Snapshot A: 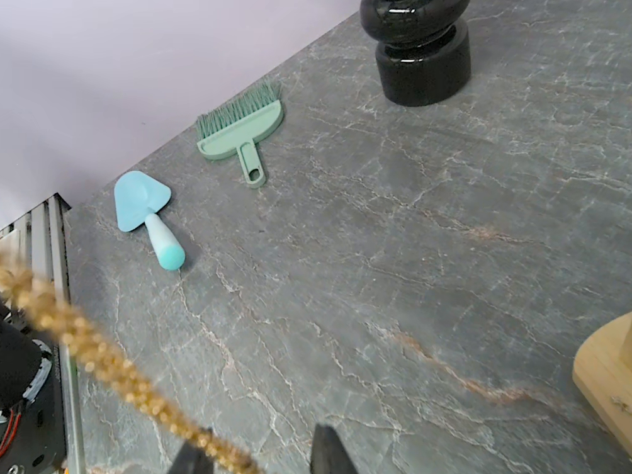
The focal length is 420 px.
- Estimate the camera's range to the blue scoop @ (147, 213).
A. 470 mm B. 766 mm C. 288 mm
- A
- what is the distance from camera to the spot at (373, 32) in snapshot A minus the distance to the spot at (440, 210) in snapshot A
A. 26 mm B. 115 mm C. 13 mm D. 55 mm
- D
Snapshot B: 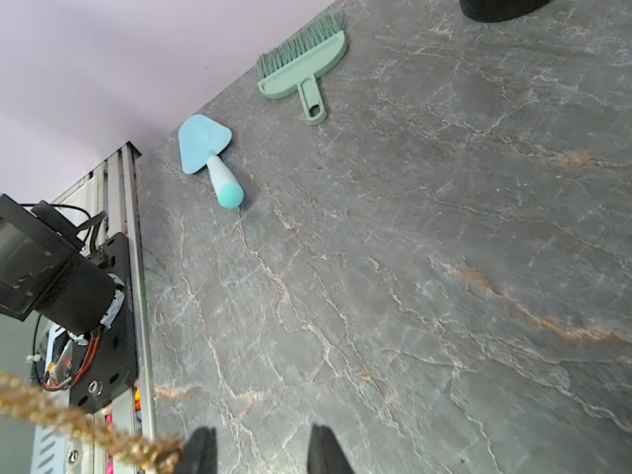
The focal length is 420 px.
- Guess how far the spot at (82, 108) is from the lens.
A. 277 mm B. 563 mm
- B
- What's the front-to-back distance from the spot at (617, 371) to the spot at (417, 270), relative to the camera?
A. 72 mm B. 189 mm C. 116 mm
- A
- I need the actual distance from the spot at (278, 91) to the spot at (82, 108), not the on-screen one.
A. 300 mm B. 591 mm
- A
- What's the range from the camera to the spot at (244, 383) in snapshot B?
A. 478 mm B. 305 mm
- B
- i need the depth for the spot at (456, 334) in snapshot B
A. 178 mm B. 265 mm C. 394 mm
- B
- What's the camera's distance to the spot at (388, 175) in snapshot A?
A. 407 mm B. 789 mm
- A
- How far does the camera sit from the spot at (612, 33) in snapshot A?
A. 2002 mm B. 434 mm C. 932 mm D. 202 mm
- B
